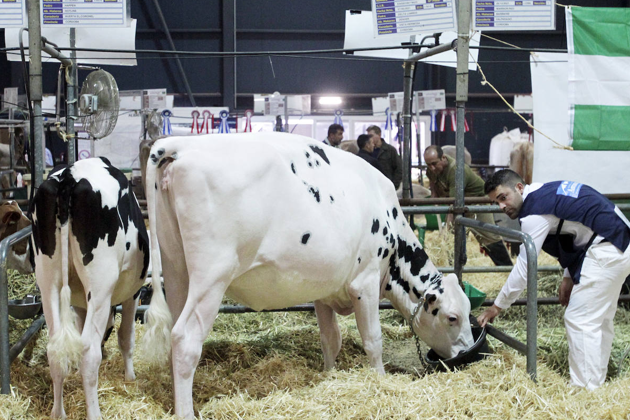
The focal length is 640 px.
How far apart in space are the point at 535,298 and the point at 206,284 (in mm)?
1886

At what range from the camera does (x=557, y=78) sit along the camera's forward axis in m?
5.45

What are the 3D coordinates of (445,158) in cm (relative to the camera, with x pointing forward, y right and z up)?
(829, 169, 67)

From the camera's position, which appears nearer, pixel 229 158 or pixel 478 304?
pixel 229 158

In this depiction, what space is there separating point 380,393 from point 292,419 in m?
0.50

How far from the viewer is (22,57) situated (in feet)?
13.5

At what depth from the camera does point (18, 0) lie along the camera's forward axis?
176 inches

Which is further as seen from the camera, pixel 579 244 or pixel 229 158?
pixel 579 244

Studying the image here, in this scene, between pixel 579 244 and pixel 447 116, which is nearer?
pixel 579 244

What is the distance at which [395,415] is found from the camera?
322 centimetres

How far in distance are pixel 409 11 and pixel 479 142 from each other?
15630 mm

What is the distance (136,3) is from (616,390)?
59.6ft

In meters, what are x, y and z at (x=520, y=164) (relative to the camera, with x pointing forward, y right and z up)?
(10.50, 3.39, 0.76)

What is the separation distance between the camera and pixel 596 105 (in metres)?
4.92

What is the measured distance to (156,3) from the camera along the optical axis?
18.5m

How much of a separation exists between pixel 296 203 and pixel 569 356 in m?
1.95

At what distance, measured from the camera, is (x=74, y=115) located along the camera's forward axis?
15.0 ft

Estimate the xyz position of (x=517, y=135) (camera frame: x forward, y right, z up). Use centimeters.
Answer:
(1585, 503, 185)

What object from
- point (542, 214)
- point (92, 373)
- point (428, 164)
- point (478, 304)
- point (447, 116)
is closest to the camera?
point (92, 373)

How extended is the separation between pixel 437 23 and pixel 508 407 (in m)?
2.79

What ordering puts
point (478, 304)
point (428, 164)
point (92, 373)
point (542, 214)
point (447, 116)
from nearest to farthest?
point (92, 373)
point (542, 214)
point (478, 304)
point (428, 164)
point (447, 116)

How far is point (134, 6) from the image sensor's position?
1881 centimetres

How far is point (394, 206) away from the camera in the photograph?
4241 millimetres
